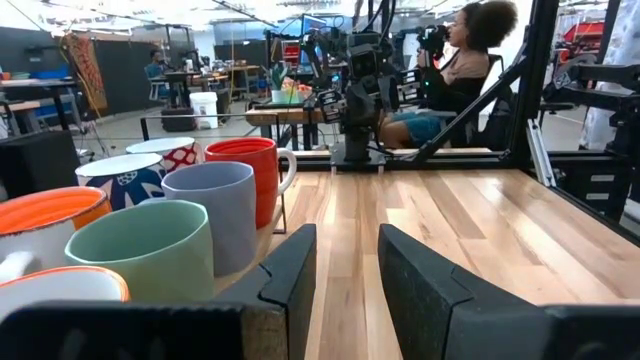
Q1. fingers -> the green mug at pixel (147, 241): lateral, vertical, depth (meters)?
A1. left by 0.150, then down by 0.076, then forward by 0.128

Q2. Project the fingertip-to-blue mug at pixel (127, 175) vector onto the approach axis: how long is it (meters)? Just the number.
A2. 0.200

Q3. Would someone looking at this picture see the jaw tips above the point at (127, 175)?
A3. no

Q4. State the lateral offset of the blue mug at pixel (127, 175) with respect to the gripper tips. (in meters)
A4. left by 0.201

